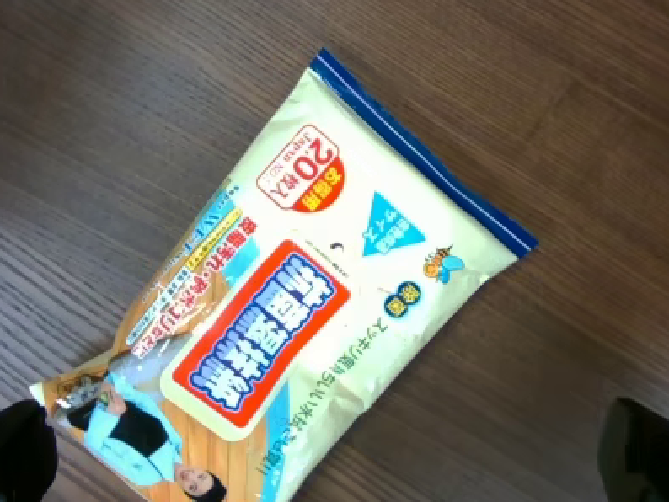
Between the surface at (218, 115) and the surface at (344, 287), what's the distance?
108 mm

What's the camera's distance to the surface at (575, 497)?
301 mm

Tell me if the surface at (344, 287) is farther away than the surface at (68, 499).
Nope

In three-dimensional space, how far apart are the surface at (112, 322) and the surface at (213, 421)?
85 mm

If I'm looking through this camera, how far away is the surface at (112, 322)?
291 mm

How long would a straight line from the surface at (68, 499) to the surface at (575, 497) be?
281 mm

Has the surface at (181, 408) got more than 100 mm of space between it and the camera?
Yep

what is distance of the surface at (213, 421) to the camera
252 mm

